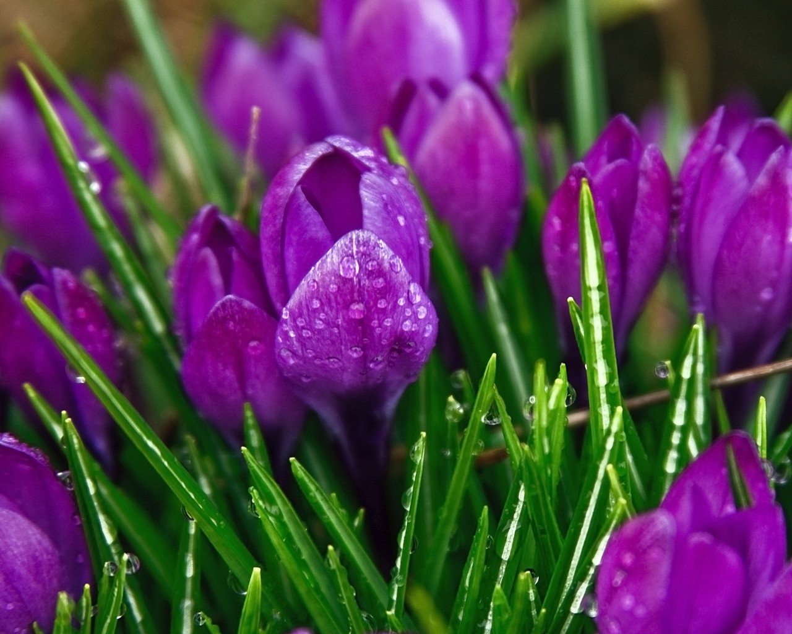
Q: Which is the closer of the two, the green leaf near (153, 450) or the dry stick near (248, 167)?
A: Should be the green leaf.
Q: What's the distance to the purple crocus flower near (349, 288) from the camera position?
A: About 17.6 cm.
Q: Quick one: depth of the purple petal near (355, 330)?
A: 17.9 cm or so.
Q: What's the as-the-crow-flies distance from the green leaf near (153, 450) to the purple petal near (355, 330)?
A: Looks like 3.4 cm.
Q: Determine whether the surface at (323, 159) is positioned at a distance of less than 31 cm from the camera.
A: Yes.
Q: depth from camera for the surface at (464, 149)
A: That's 21.7 cm.
